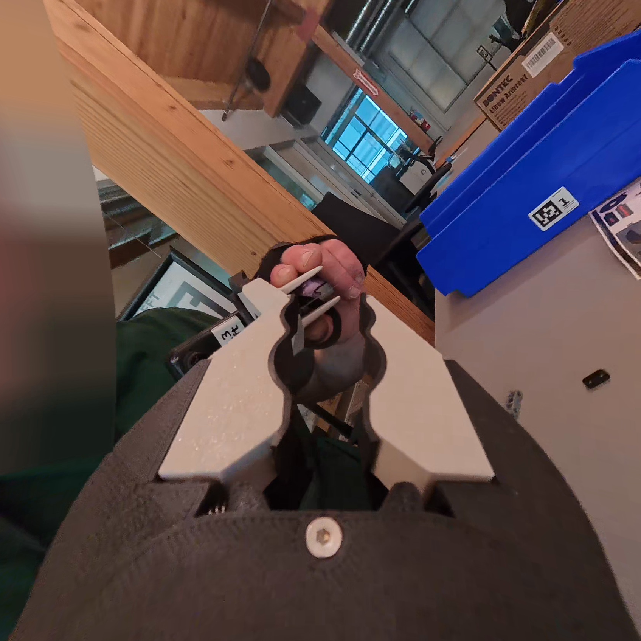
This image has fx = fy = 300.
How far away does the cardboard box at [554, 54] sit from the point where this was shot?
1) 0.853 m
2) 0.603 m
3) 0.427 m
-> 2
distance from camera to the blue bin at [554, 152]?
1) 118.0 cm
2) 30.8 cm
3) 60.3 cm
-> 2
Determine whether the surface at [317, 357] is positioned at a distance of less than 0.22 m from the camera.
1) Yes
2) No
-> 2
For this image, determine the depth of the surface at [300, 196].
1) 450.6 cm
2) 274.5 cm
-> 1
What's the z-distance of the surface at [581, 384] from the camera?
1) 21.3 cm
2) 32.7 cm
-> 1
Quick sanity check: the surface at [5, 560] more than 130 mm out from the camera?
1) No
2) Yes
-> 2
